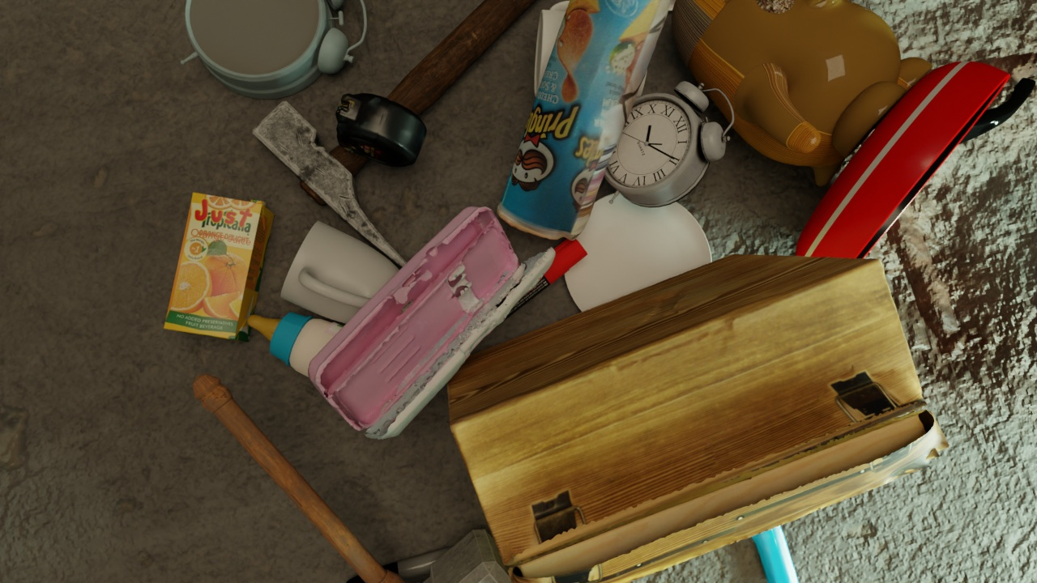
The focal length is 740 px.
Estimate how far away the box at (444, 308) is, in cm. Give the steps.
Edge pixels: (506, 234), (338, 413)
True span: about 18.8 cm
Span in the image = sqrt((506 - 338)^2 + (413 - 234)^2) = 245 px
Distance = focal length * true span / span in the image = 740 * 18.8 / 245 = 56.8 cm
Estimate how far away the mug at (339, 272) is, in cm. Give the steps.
Edge pixels: (307, 232), (395, 275)
True span: about 7.9 cm
Span in the image = sqrt((395 - 307)^2 + (275 - 232)^2) = 98 px
Distance = focal length * true span / span in the image = 740 * 7.9 / 98 = 59.7 cm
